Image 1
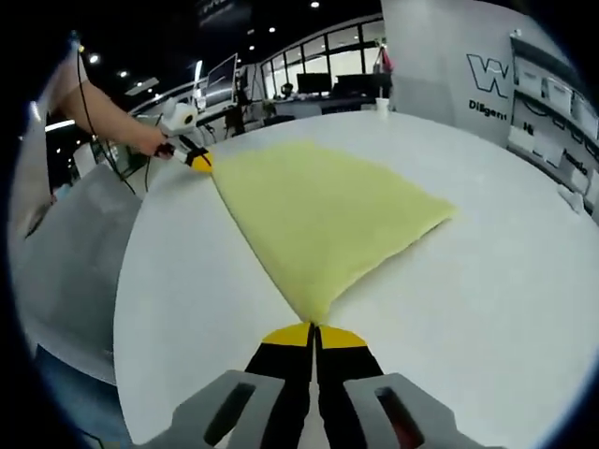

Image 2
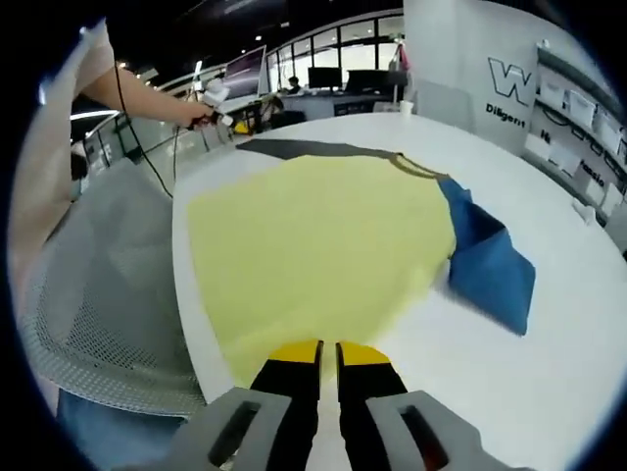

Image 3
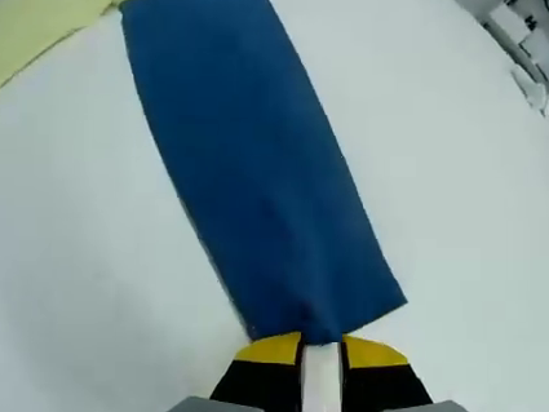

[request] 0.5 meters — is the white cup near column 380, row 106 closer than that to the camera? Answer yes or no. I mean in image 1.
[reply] No.
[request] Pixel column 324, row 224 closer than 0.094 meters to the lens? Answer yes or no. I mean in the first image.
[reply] No.
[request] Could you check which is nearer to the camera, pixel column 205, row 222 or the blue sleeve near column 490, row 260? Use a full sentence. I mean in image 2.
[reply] Weighing pixel column 205, row 222 against the blue sleeve near column 490, row 260 for camera distance, the nearer is the blue sleeve near column 490, row 260.
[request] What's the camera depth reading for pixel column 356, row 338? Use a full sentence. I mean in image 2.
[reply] Judging by eye, pixel column 356, row 338 is 0.155 meters from the camera.
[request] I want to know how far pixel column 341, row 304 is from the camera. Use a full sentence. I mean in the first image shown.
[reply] Seen from the camera, pixel column 341, row 304 lies at a depth of 0.133 meters.
